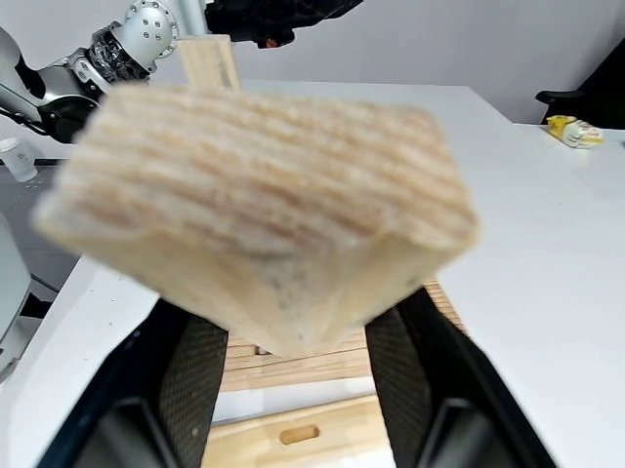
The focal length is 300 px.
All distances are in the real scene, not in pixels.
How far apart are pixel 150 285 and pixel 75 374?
284 mm

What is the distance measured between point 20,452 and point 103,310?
0.130m

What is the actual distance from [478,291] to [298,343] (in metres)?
0.338

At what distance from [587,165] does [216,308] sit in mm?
769

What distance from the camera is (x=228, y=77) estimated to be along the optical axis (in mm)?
196

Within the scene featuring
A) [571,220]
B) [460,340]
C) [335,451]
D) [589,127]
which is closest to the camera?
[460,340]

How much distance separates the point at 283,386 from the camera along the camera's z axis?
261 mm

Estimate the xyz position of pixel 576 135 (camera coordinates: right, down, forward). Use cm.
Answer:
(54.7, -23.4, 59.0)

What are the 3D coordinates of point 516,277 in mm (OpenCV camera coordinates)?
(259, 32, 362)

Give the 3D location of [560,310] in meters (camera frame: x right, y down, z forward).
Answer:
(0.286, 0.066, 0.331)

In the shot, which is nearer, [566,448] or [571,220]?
[566,448]

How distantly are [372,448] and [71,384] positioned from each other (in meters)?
0.258

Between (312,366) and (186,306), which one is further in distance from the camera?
(312,366)

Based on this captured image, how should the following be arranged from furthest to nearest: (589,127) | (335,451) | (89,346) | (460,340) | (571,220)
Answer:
(589,127) → (571,220) → (89,346) → (335,451) → (460,340)

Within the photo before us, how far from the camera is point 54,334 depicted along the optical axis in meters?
0.288

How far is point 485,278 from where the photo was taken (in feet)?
1.178

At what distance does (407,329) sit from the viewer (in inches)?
2.52

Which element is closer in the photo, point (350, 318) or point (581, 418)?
point (350, 318)

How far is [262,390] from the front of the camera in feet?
0.848

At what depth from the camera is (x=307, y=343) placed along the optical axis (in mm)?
78

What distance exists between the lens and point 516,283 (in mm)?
355

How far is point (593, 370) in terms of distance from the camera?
28.4 cm

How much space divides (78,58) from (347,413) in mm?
483
